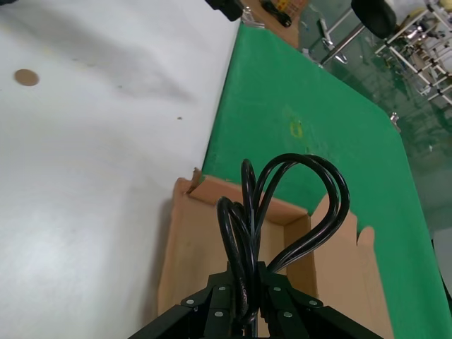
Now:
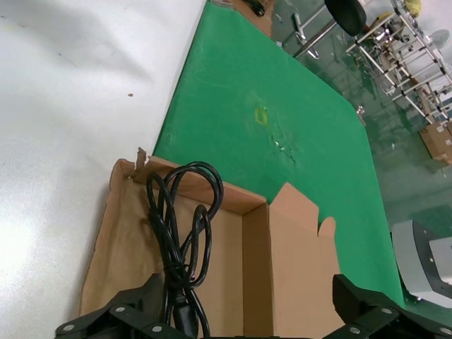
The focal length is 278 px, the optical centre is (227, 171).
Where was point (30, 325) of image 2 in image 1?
[113, 322]
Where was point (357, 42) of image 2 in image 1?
[387, 42]
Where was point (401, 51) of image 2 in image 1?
[436, 48]
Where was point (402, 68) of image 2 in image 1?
[437, 66]
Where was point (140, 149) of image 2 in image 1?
[195, 169]
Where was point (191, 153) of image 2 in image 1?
[235, 169]
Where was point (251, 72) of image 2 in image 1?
[284, 88]
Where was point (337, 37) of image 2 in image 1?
[365, 39]
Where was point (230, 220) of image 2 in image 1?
[273, 230]
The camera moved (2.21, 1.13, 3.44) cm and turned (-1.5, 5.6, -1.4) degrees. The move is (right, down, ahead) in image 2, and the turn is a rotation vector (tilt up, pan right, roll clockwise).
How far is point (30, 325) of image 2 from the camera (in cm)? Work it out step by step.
Match in image 1: (113, 322)
Lens distortion: small
Corrected for the turn = (113, 322) rotated by (1.5, -5.6, 1.4) degrees = (78, 316)
Disparity in x = 78 - 30 = 48 px
Pixels from centre = 78 - 227 = -149 px
Depth = (focal length × move right - pixels from centre × move ahead) / disparity = (278 × 2.21 - (-149) × 3.44) / 48 = (614.38 - (-512.56)) / 48 = 1126.94 / 48 = 23.5 cm
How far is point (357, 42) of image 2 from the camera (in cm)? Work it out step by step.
Match in image 1: (387, 42)
Lens distortion: small
Corrected for the turn = (387, 42) rotated by (1.5, -5.6, 1.4) degrees = (357, 43)
Disparity in y = 43 - 42 = 1 px, too small to triangulate
Estimated depth ≈ 416.8 cm
